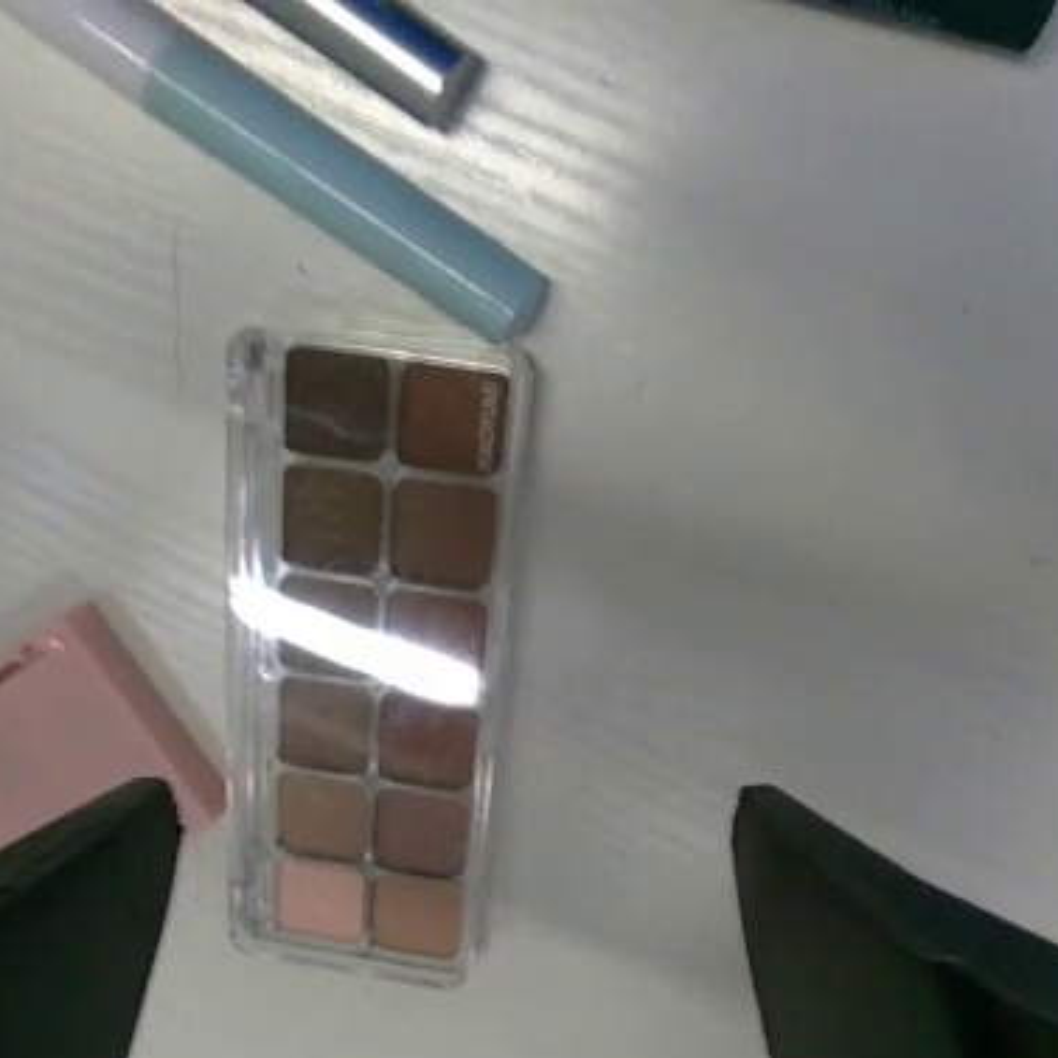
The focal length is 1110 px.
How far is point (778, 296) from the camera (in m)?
0.18
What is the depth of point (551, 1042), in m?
0.24
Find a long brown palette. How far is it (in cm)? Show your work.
Pixel: (374, 649)
Endpoints: (233, 649), (499, 669)
Size in the image = √((499 − 233)² + (669 − 649)²) = 267 px
Real size ≈ 5.3 cm
Distance = focal length × real size / size in the image = 1110 × 5.3 / 267 = 22.0 cm
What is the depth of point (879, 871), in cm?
10.9
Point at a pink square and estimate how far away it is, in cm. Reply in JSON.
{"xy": [35, 742], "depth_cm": 22.7}
